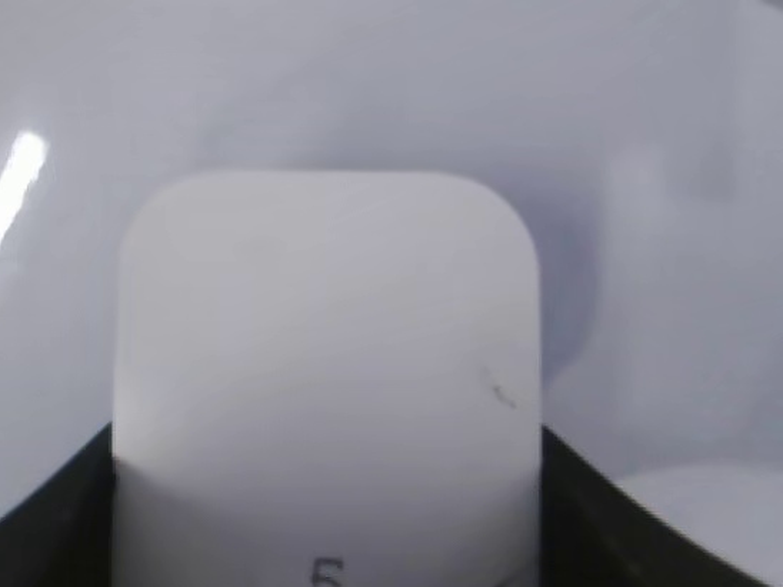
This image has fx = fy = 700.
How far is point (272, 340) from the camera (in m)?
0.099
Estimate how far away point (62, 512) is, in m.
0.086
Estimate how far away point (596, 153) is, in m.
0.126
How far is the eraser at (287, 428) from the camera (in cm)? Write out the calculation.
True size ≈ 6.0 cm
Edges: (113, 428), (540, 428)
Size in the image = 540 - 113 = 427 px
Distance from the camera = focal length · true size / size in the image = 700 · 6.0 / 427 = 9.8 cm
